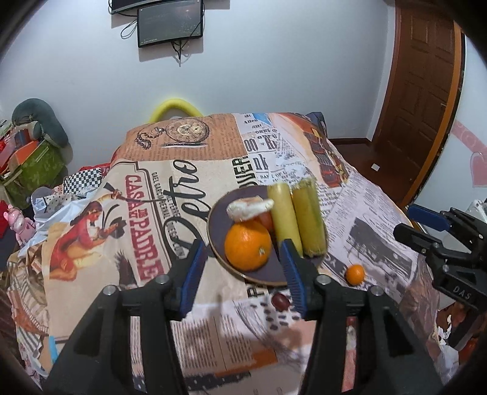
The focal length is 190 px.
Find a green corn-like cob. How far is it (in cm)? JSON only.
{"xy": [307, 225], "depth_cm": 24.1}
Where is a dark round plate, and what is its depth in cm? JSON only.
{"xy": [268, 271], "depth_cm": 24.0}
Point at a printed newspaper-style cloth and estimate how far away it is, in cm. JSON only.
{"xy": [152, 213], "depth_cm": 31.4}
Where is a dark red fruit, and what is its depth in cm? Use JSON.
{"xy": [280, 301], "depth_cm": 20.9}
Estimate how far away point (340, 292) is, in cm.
6.5
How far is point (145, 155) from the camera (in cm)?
41.8
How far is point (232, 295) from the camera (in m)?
0.221
